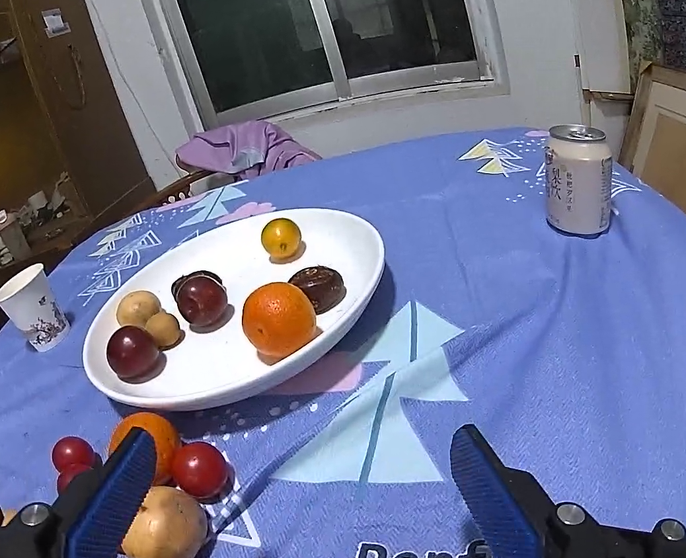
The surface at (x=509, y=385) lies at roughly 209 millimetres from the camera.
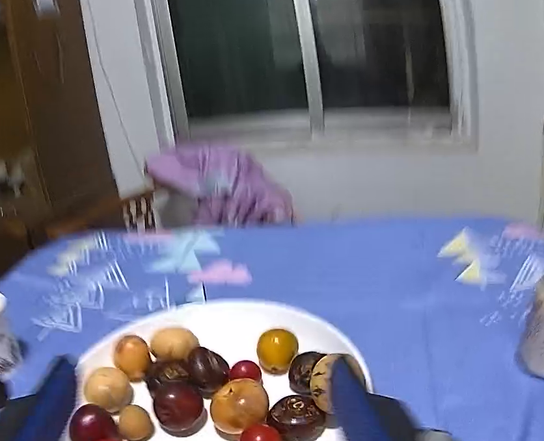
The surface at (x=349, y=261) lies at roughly 521 millimetres from the camera.
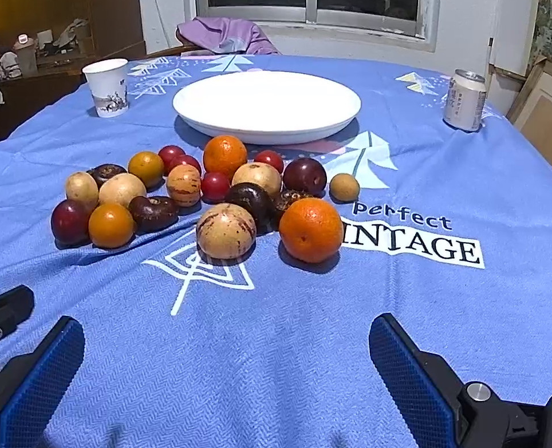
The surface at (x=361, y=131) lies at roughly 461 millimetres from the camera.
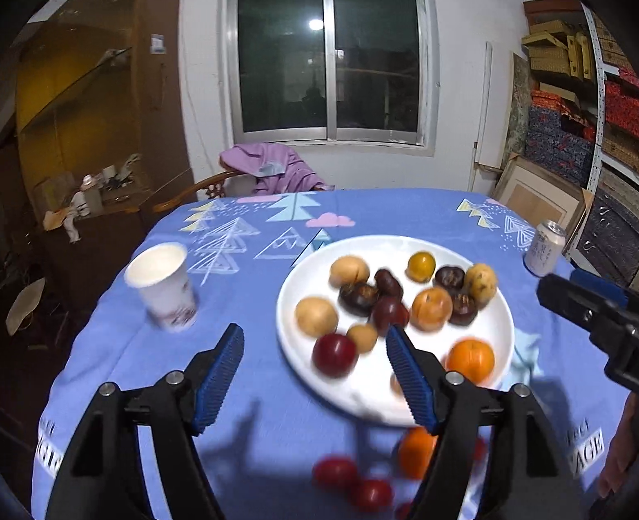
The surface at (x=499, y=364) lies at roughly 173 millimetres from the camera.
